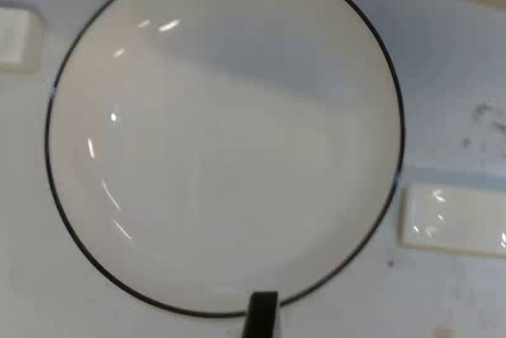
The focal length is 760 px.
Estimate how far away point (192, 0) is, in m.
0.392
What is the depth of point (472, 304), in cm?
37.0
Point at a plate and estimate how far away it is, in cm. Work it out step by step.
Pixel: (222, 135)
Endpoints: (45, 135), (403, 135)
Span in pixels = 403 - 45 = 358 px
Real span ~ 17.8 cm
Depth = focal length * real span / span in pixels = 760 * 17.8 / 358 = 37.8 cm
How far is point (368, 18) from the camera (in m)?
0.401
